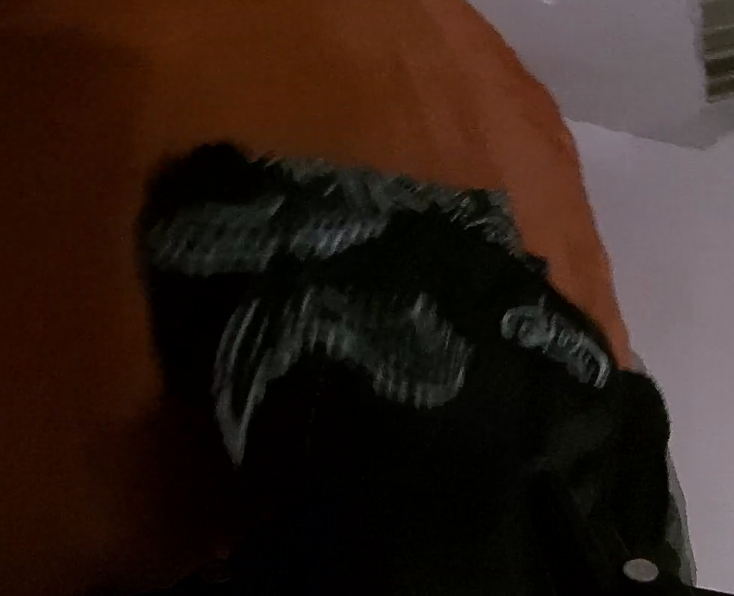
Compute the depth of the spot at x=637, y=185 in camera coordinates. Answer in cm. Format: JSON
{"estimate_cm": 88.3}
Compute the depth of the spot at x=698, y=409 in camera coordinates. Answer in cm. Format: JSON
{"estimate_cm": 73.7}
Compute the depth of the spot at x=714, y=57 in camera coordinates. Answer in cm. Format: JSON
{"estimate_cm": 60.1}
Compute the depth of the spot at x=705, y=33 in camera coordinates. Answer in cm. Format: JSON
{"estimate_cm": 55.8}
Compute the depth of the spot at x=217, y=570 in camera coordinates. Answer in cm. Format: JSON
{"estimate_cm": 6.9}
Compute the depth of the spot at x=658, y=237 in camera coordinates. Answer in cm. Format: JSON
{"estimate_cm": 84.1}
